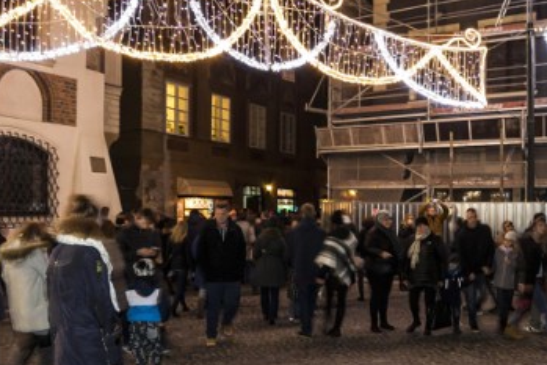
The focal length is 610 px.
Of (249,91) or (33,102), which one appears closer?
(33,102)

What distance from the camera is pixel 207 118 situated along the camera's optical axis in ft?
82.0

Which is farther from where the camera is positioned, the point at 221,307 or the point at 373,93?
the point at 373,93

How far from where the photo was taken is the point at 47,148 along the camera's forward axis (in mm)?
15246

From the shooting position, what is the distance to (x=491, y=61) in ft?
65.4

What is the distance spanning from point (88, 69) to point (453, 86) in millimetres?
10510

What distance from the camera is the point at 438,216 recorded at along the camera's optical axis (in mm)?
11206

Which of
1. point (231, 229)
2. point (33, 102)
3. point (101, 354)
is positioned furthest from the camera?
point (33, 102)

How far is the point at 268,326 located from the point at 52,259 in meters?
5.62

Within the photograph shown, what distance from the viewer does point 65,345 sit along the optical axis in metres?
4.38

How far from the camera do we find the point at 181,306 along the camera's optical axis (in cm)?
1151

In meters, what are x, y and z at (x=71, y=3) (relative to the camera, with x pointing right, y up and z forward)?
(-4.93, 4.32, 15.40)

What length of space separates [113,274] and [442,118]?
52.9 ft

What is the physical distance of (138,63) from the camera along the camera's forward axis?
71.9 feet

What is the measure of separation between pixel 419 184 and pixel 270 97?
36.5 feet

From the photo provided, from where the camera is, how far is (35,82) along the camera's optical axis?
15.0m

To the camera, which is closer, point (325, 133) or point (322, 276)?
point (322, 276)

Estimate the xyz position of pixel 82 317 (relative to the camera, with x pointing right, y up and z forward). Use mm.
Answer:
(-1400, -990, 4385)

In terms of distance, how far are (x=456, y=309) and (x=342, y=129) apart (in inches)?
523

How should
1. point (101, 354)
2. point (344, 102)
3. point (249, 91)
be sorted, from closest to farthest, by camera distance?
point (101, 354) → point (344, 102) → point (249, 91)

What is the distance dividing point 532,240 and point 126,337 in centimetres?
585

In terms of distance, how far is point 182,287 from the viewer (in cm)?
1056

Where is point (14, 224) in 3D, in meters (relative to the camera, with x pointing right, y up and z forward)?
(-6.02, -1.00, 14.19)
